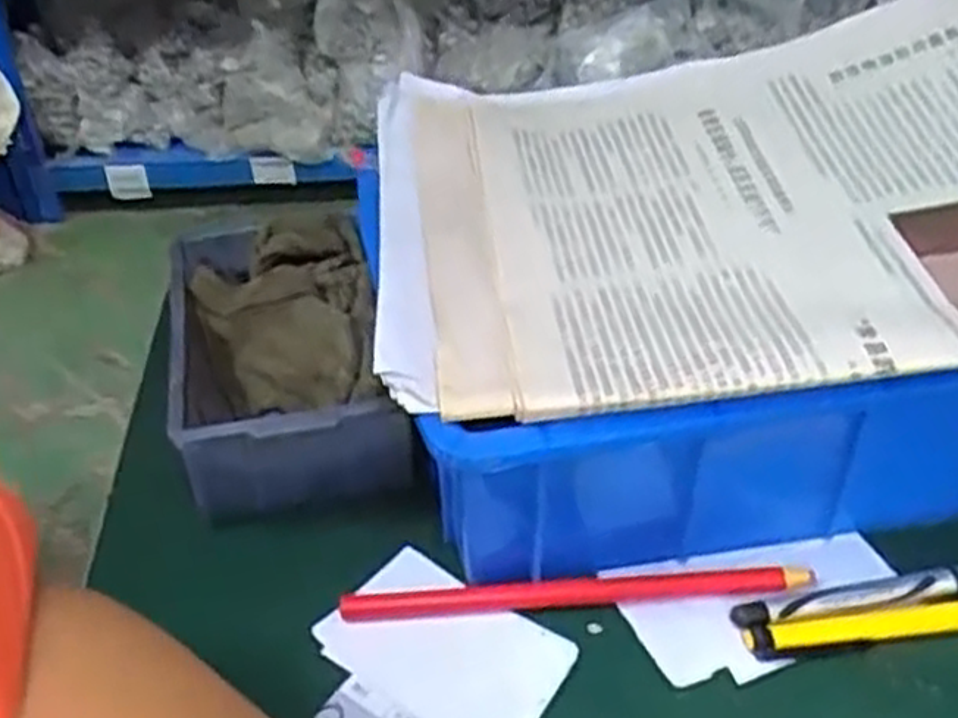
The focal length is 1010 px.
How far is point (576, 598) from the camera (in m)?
0.364
